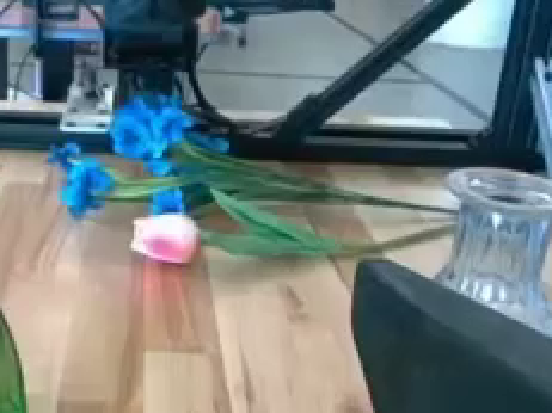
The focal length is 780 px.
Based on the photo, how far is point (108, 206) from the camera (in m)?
0.642

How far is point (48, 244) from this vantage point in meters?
0.561

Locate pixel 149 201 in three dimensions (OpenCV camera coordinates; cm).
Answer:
(-10.9, -0.4, 65.5)

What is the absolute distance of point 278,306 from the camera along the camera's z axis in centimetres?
51.9

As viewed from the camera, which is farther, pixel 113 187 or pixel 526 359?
pixel 113 187

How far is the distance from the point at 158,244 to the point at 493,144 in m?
0.420

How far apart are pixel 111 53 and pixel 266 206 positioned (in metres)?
0.204

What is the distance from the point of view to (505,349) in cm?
8.5

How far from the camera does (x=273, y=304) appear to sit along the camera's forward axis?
521mm

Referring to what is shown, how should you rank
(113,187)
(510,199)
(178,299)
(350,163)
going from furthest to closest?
(350,163)
(113,187)
(178,299)
(510,199)

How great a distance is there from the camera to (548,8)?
2.576ft

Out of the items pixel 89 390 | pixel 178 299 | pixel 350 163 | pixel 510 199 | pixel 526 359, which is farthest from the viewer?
pixel 350 163

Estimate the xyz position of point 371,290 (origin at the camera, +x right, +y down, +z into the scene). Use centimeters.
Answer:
(1.2, 1.1, 10.8)

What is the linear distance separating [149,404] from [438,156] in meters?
0.506

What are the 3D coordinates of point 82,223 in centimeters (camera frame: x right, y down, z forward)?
(-15.5, 1.4, 60.5)

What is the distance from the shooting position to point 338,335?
1.627 ft

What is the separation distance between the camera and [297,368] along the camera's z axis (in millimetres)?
453

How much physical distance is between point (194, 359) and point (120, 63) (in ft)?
1.179

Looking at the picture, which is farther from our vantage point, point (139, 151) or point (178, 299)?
point (139, 151)

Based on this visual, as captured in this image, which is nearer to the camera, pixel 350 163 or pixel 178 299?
pixel 178 299

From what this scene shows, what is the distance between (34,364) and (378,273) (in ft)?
1.169

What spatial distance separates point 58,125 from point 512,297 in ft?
1.805

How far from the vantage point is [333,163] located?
80.0 centimetres
